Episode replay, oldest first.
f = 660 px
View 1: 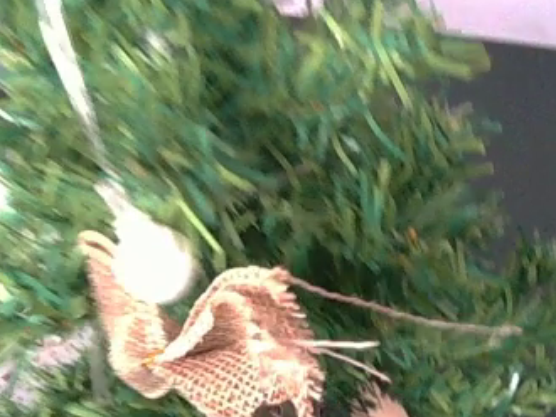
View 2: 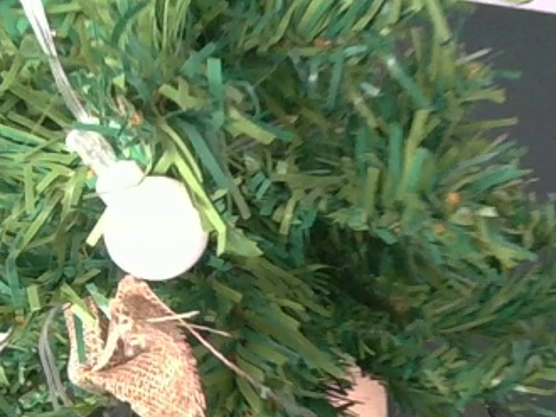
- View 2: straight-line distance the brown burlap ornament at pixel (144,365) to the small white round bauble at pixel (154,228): 4.3 centimeters
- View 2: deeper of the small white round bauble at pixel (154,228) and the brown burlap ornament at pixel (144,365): The brown burlap ornament
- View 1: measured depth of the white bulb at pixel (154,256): 12.6 centimeters
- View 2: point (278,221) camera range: 15.3 centimeters
